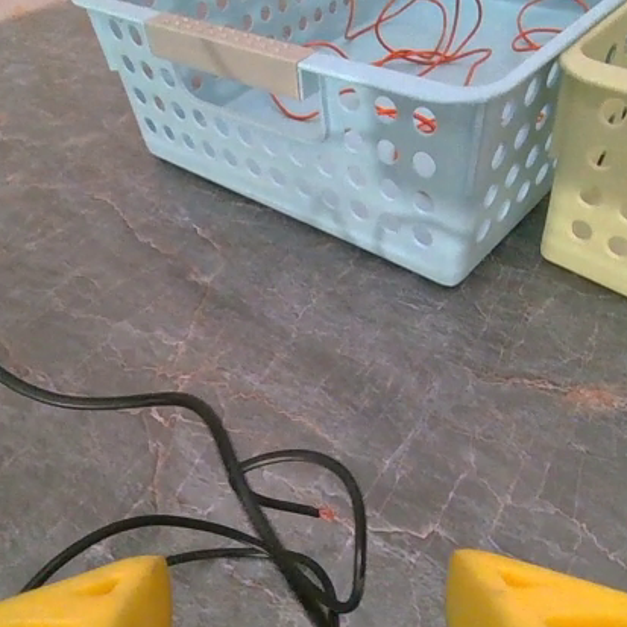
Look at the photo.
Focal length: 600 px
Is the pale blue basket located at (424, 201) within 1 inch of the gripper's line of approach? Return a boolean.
False
